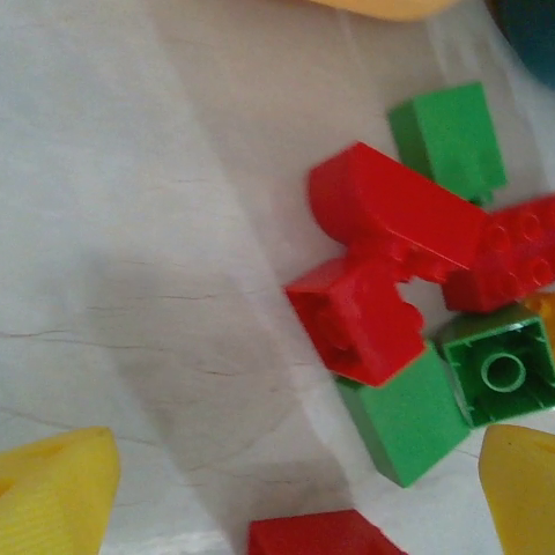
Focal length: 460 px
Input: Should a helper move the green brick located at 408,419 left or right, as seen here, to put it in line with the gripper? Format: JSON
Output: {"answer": "left"}
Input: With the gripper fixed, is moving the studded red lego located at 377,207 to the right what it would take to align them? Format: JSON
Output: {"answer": false}
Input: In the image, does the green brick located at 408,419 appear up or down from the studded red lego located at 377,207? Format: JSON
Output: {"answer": "down"}
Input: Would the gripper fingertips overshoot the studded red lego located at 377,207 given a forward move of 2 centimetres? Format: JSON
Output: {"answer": false}
